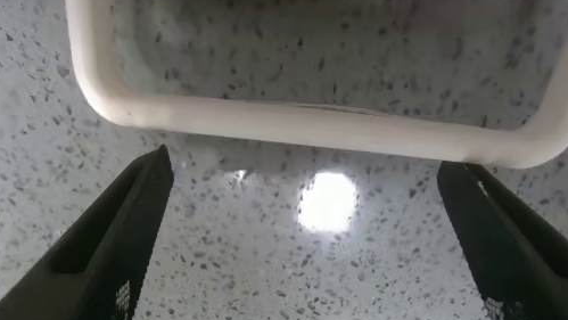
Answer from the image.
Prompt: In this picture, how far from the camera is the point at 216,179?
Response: The depth is 15.9 centimeters.

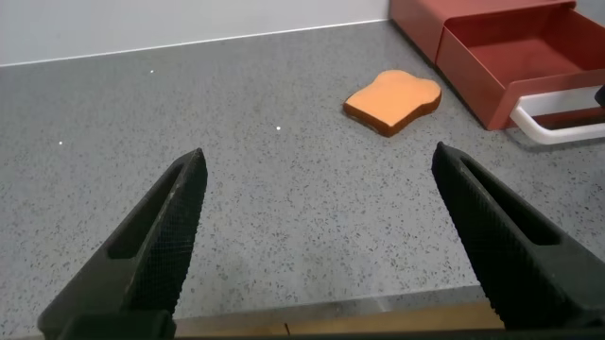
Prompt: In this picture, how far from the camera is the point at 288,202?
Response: The depth is 32.8 centimeters.

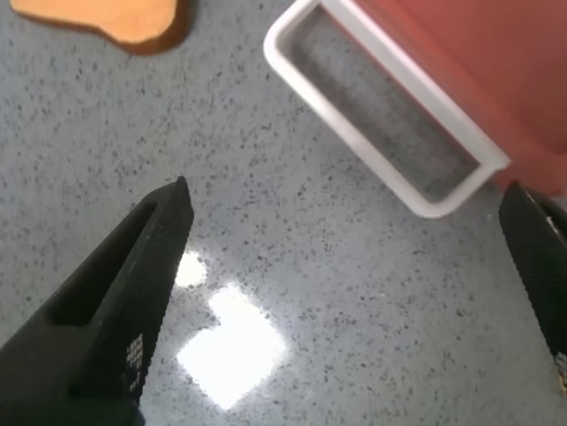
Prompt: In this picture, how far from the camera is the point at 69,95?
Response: The depth is 31.2 centimeters.

